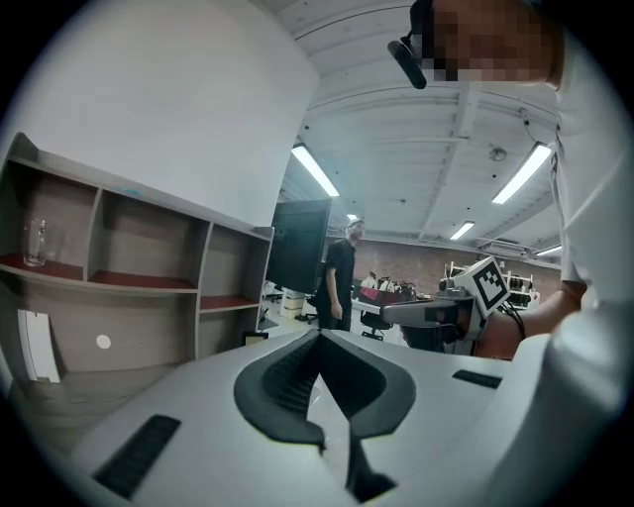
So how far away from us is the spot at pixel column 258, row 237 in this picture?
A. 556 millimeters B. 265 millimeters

A.

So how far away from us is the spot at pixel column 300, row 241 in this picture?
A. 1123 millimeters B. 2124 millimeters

A.

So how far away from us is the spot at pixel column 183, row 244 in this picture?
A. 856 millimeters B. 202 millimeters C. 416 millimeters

C.

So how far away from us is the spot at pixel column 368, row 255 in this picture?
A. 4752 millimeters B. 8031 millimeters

A.

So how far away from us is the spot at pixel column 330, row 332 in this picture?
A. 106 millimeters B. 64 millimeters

A.

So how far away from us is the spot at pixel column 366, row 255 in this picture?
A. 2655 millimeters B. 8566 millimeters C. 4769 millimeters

C.

